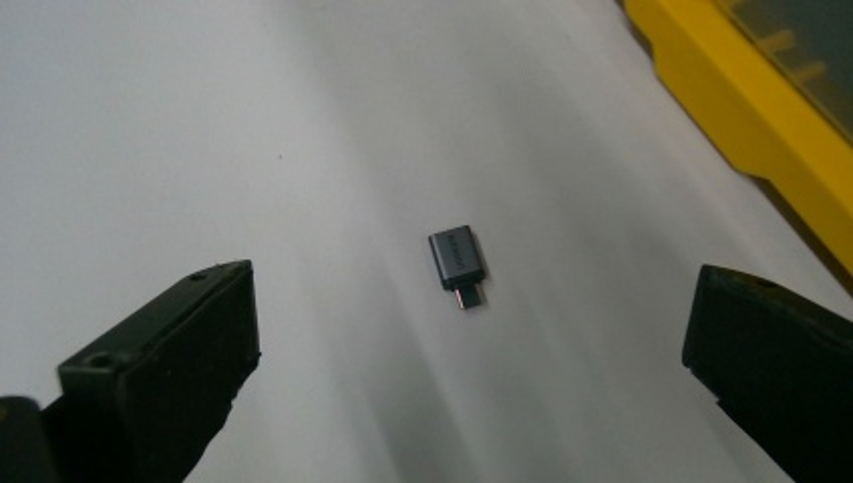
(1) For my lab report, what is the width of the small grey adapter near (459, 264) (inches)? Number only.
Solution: 0.6
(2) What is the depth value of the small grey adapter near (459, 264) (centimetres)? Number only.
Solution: 14.2
